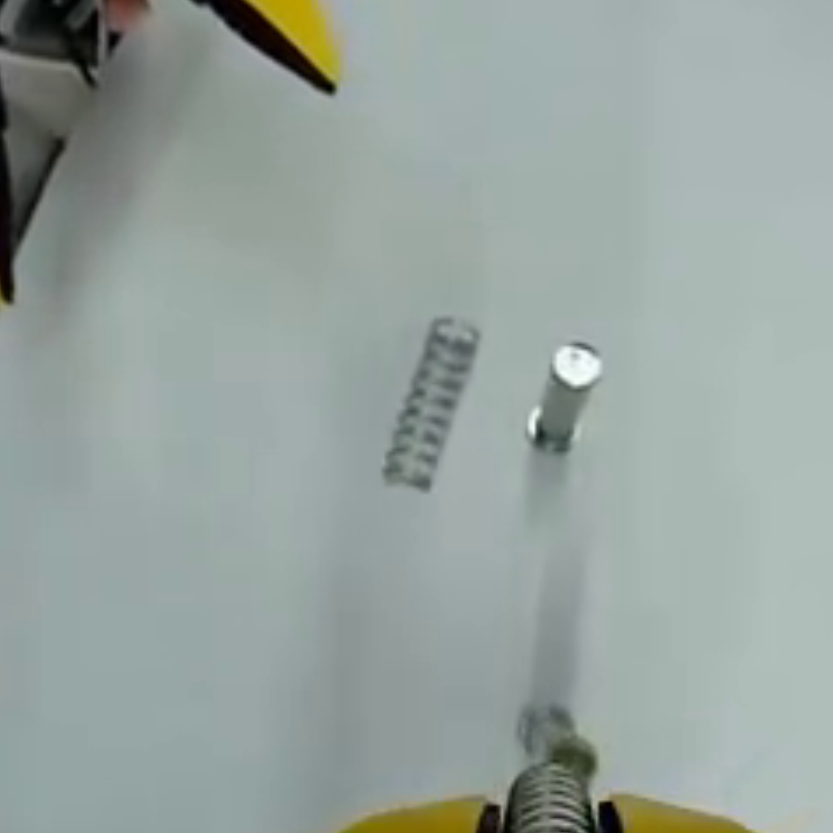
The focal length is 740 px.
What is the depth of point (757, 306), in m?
0.25
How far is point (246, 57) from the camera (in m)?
0.26
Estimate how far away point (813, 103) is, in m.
0.27
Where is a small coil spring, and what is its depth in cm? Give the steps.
Location: (449, 344)
Opposite edges: (402, 485), (460, 320)
Apparent size = sqrt((460 - 402)^2 + (485 - 320)^2) = 175 px
True size ≈ 5.7 cm
Depth = focal length * true size / apparent size = 740 * 5.7 / 175 = 24.1 cm
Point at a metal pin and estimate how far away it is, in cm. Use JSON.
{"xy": [575, 369], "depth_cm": 17.3}
